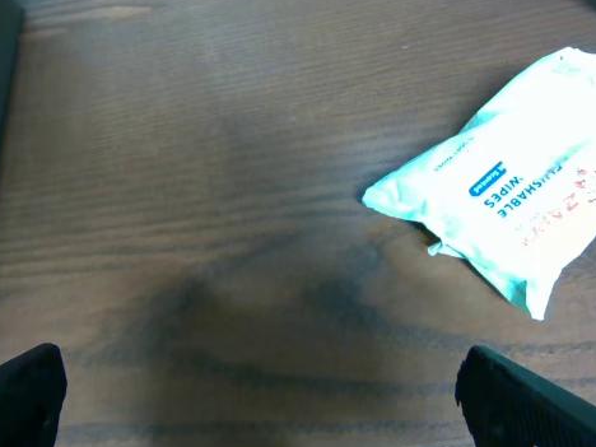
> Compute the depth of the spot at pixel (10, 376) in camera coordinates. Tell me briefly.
The z-distance from the camera to the spot at pixel (10, 376) is 7.4 cm.
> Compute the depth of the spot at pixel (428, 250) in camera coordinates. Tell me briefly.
The z-distance from the camera to the spot at pixel (428, 250) is 19.4 cm.
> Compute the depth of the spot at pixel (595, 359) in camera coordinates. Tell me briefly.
The z-distance from the camera to the spot at pixel (595, 359) is 17.5 cm.
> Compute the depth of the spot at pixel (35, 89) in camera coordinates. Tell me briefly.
The z-distance from the camera to the spot at pixel (35, 89) is 24.8 cm.
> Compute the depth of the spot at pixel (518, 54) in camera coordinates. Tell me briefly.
The z-distance from the camera to the spot at pixel (518, 54) is 23.4 cm.
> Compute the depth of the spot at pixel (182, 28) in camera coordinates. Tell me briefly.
The z-distance from the camera to the spot at pixel (182, 28) is 26.0 cm.
